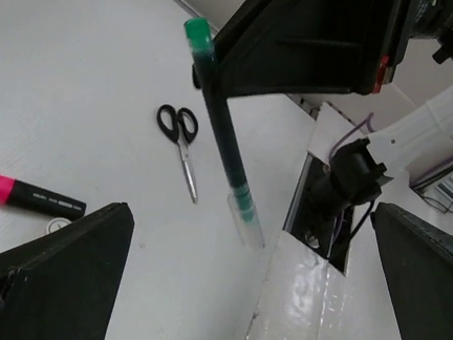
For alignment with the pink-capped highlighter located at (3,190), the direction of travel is left.
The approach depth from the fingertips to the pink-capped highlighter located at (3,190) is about 14.7 cm.
